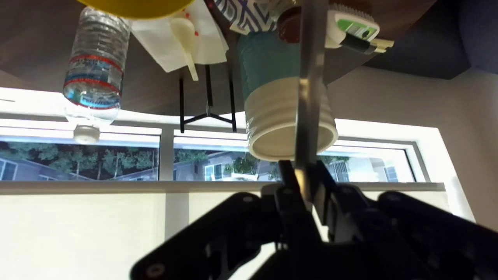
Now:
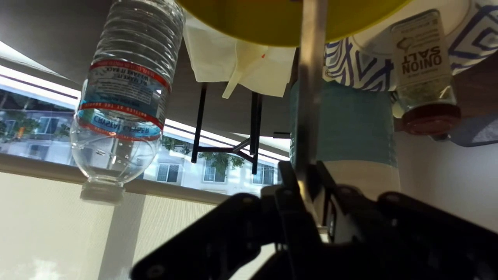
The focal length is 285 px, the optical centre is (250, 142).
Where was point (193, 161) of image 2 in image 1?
[182, 131]
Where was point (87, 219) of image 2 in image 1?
[145, 219]
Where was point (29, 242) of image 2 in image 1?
[107, 243]
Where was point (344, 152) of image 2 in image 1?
[265, 79]
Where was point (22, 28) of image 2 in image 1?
[52, 73]
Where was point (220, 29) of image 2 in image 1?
[132, 17]
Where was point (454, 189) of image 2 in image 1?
out of view
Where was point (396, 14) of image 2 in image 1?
out of view
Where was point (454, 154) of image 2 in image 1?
out of view
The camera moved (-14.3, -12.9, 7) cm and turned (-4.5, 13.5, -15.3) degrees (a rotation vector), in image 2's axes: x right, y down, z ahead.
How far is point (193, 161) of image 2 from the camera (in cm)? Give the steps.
Match in image 1: (182, 131)
Lens distortion: small
With the camera's turn undone = (182, 131) rotated by (4.5, -13.5, 15.3) degrees = (114, 78)
Shift in y = 78 - 161 = -83 px
Pixels from centre = 78 - 142 = -64 px
Depth = (focal length * move down - pixels from centre * move ahead) / shift = (285 * (-12.9) - (-64) * 7) / (-83) = (-3676.5 - (-448)) / (-83) = -3228.5 / (-83) = 38.9 cm
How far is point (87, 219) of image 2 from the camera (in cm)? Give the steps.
Match in image 1: (145, 219)
Lens distortion: small
With the camera's turn undone = (145, 219) rotated by (4.5, -13.5, 15.3) degrees = (46, 161)
Shift in y = 161 - 219 = -58 px
Pixels from centre = 161 - 142 = 19 px
Depth = (focal length * move down - pixels from centre * move ahead) / shift = (285 * (-12.9) - 19 * 7) / (-58) = (-3676.5 - 133) / (-58) = -3809.5 / (-58) = 65.7 cm
